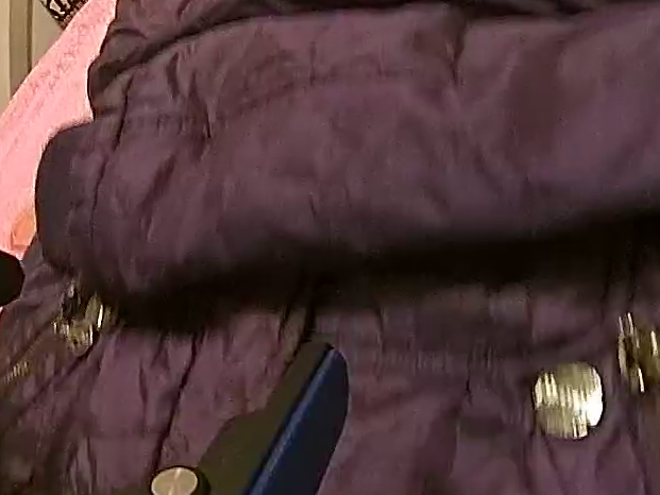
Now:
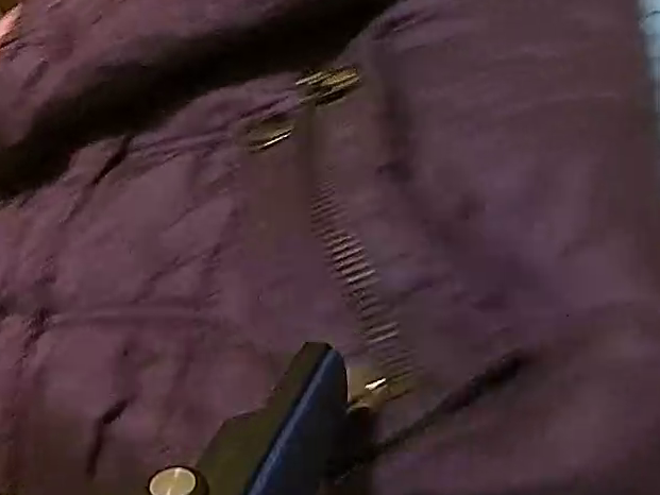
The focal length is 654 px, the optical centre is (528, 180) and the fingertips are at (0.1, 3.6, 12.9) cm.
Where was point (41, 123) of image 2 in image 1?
[177, 280]
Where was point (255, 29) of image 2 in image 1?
[540, 234]
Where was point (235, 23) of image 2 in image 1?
[509, 223]
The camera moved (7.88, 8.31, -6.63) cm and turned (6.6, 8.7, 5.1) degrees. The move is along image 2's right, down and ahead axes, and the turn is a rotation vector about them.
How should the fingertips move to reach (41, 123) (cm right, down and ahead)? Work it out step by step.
Match in image 1: (177, 280)
Lens distortion: too large to triangulate
Depth by eye: about 22.3 cm
Right of the camera: about -20.9 cm
Down from the camera: about -2.5 cm
Offset = (right, down, depth) - fingertips = (-20.9, -2.5, 22.3) - (0.1, 3.6, 12.9) = (-21.0, -6.1, 9.4) cm
Is that point where the fingertips would close? no
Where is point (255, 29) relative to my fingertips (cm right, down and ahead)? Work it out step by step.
Match in image 1: (540, 234)
Lens distortion: significant, but it mostly cancels in the depth
Corrected for the turn = (540, 234) rotated by (-6.6, -8.7, -5.1) degrees = (448, 315)
Disparity in y = 315 - 29 = 286 px
Pixels from centre = 315 - 180 = 135 px
Depth = (focal length * move down - pixels from centre * move ahead) / disparity = (654 * 8.31 - 135 * (-6.63)) / 286 = (5434.74 - (-895.05)) / 286 = 6329.79 / 286 = 22.1 cm
Right of the camera: about -10.0 cm
Down from the camera: about -5.6 cm
Offset = (right, down, depth) - fingertips = (-10.0, -5.6, 22.1) - (0.1, 3.6, 12.9) = (-10.1, -9.2, 9.2) cm
Is that point where the fingertips would close? no
